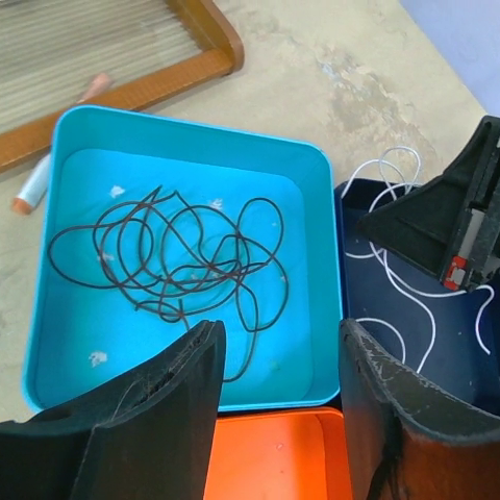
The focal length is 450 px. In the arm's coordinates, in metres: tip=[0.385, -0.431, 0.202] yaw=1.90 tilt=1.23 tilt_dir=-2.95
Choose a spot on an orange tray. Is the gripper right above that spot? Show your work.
Orange tray: at (279, 460)
Where the gripper would land: (193, 381)
Error right in the picture ≈ 0.065 m
Error up in the picture ≈ -0.052 m
Picture right, in the arm's axes = (cos(yaw), sin(yaw)) = (cos(1.90), sin(1.90)) = (-0.323, 0.946)
Picture up, in the arm's axes = (-sin(yaw), cos(yaw)) = (-0.946, -0.323)
Move = error right · picture right + error up · picture up = 0.065 · (-0.323, 0.946) + (-0.052) · (-0.946, -0.323) = (0.028, 0.078) m
Target = tip + move = (0.385, -0.431) + (0.028, 0.078) = (0.413, -0.353) m
Length of the move = √(0.028² + 0.078²) = 0.083 m
Lined up (within 0.02 m)? 0.083 ≥ 0.02, so no
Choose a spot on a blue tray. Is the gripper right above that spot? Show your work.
Blue tray: at (123, 153)
Where the gripper would land: (193, 381)
Error right in the picture ≈ -0.068 m
Error up in the picture ≈ 0.159 m
Picture right, in the arm's axes = (cos(yaw), sin(yaw)) = (cos(1.90), sin(1.90)) = (-0.323, 0.946)
Picture up, in the arm's axes = (-sin(yaw), cos(yaw)) = (-0.946, -0.323)
Move = error right · picture right + error up · picture up = -0.068 · (-0.323, 0.946) + 0.159 · (-0.946, -0.323) = (-0.128, -0.116) m
Target = tip + move = (0.385, -0.431) + (-0.128, -0.116) = (0.257, -0.547) m
Length of the move = √((-0.128)² + (-0.116)²) = 0.173 m
Lined up (within 0.02 m)? 0.173 ≥ 0.02, so no
